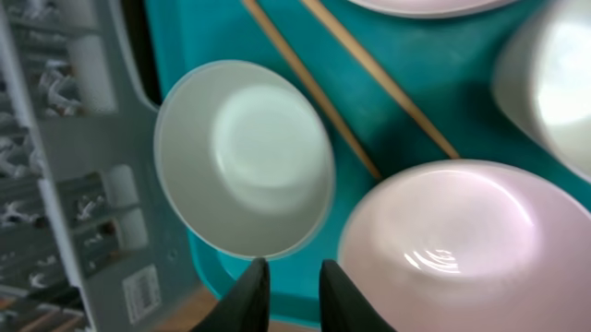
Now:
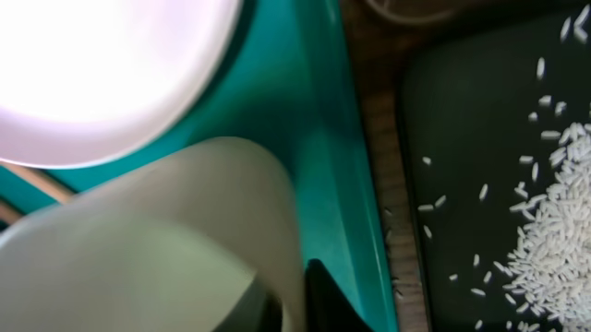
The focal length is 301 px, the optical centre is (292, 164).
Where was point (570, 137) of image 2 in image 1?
out of view
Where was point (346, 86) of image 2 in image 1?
out of view
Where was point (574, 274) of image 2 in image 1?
out of view
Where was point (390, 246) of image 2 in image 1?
out of view
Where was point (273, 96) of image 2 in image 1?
out of view
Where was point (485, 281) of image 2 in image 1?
out of view
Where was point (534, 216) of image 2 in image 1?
out of view
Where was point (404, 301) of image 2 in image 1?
out of view
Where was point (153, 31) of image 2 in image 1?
out of view
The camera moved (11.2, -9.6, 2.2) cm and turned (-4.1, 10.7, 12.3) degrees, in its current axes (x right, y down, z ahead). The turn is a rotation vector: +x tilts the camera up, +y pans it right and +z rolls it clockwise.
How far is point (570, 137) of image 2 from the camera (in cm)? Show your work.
Match in image 1: out of view, so can't triangulate
Depth by eye ≈ 12.0 cm
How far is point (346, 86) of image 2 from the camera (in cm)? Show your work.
Match in image 1: out of view, so can't triangulate
Depth by eye ≈ 12.1 cm
